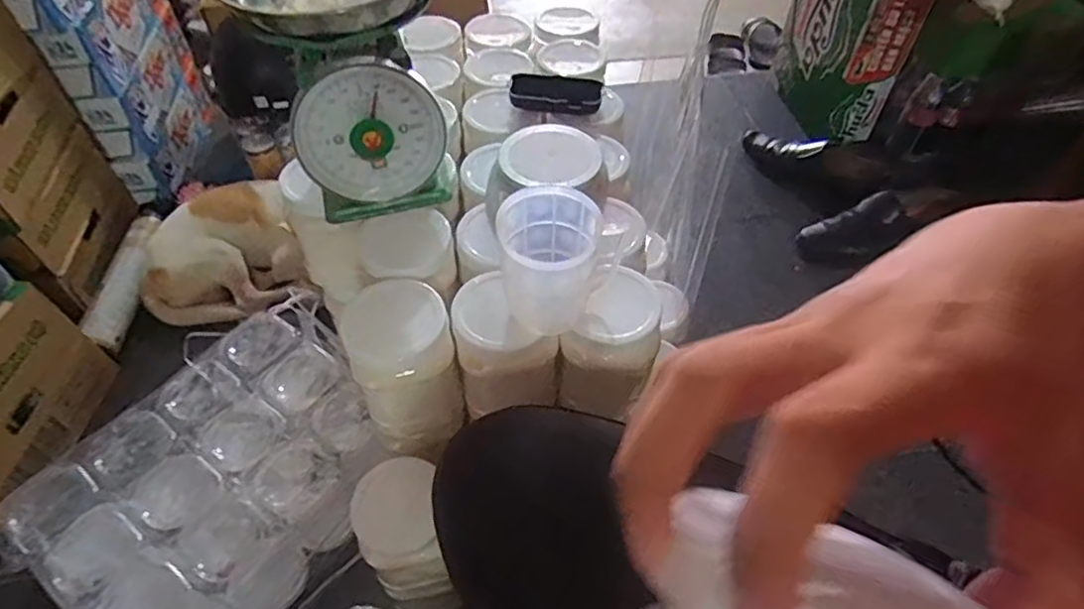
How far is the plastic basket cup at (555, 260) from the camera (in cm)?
51.8
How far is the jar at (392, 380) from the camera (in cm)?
61.7
